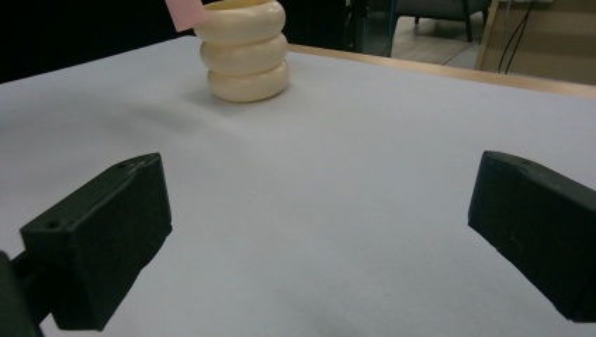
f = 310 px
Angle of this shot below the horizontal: 36°
